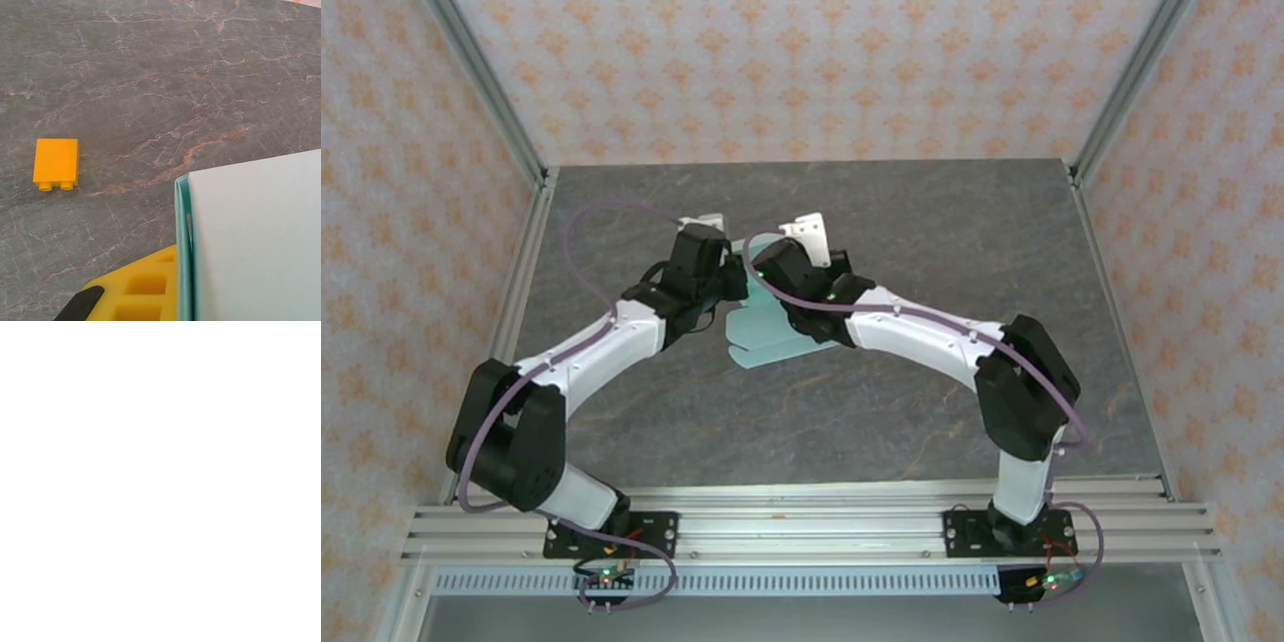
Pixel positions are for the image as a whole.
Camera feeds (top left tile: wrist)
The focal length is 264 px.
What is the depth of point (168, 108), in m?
0.282
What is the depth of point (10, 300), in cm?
18.7
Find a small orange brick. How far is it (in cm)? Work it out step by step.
Pixel: (56, 164)
Opposite edges: (56, 138), (56, 186)
Size in pixels = 186 - 138 = 48 px
True size ~ 4.1 cm
Depth = focal length * true size / size in pixels = 264 * 4.1 / 48 = 22.5 cm
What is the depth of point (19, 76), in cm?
25.2
